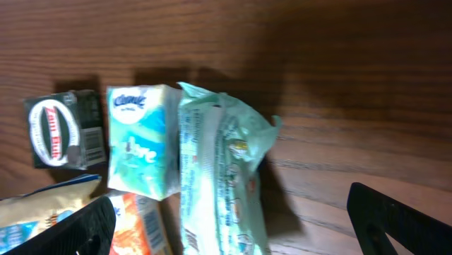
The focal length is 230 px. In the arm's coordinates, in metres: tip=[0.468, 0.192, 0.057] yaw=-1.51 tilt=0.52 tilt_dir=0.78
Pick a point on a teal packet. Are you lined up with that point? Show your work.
Teal packet: at (228, 134)
Where the gripper would land: (247, 184)
Error right in the picture ≈ -0.006 m
Error up in the picture ≈ 0.029 m
Picture right, in the arm's axes = (cos(yaw), sin(yaw)) = (cos(-1.51), sin(-1.51)) = (0.061, -0.998)
Picture up, in the arm's axes = (-sin(yaw), cos(yaw)) = (0.998, 0.061)
Move = error right × picture right + error up × picture up = -0.006 × (0.061, -0.998) + 0.029 × (0.998, 0.061) = (0.029, 0.008) m
New position = tip + move = (0.468, 0.192) + (0.029, 0.008) = (0.497, 0.200) m
Length of the move = √(0.029² + 0.008²) = 0.030 m
Lined up (within 0.02 m)? 0.030 ≥ 0.02, so no
